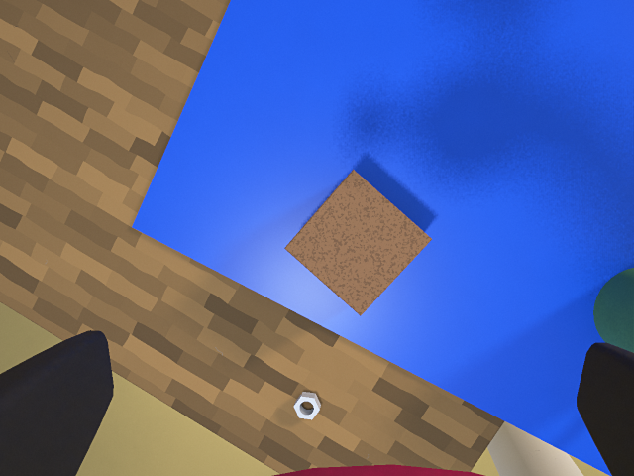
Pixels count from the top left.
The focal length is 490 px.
Query: how much do we translate the arm in the plane perpendicular to the gripper's axis to target the nut at pixel 304,412
Measure in centimetres.
Result: left 2.1cm, down 21.1cm
Query: In which lateral direction, left or right, does the surface at 620,153 sit relative to the gripper?
Result: right
Query: left or right of the jaws: the box at pixel 358,243
Result: right
Query: The surface at 53,188 is on the left or the right of the end effector?
Result: left
Query: What's the remaining forward stroke to the box at pixel 358,243 (centimetres)?
Result: 23.1cm
